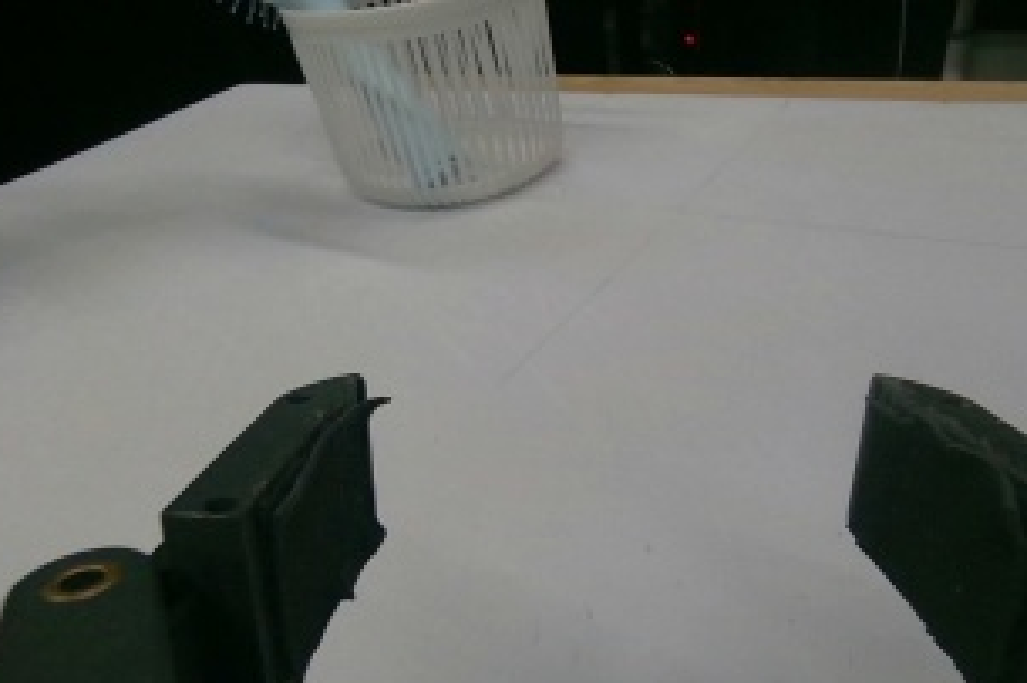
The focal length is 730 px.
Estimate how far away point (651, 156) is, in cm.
37.7
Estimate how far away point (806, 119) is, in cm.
38.6
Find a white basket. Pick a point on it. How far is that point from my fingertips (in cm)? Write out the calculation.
Where the fingertips would meet: pixel (612, 446), depth ≈ 11.2 cm
White basket: pixel (429, 72), depth ≈ 32.4 cm
Forward = object depth - fingertip depth = 32.4 - 11.2 = 21.2 cm
Right of the fingertips ≈ -6.4 cm
Down from the fingertips ≈ -15.4 cm
Distance = √(forward² + right² + down²) = √(21.2² + (-6.4)² + (-15.4)²) = 27.0 cm
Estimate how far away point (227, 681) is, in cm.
7.1
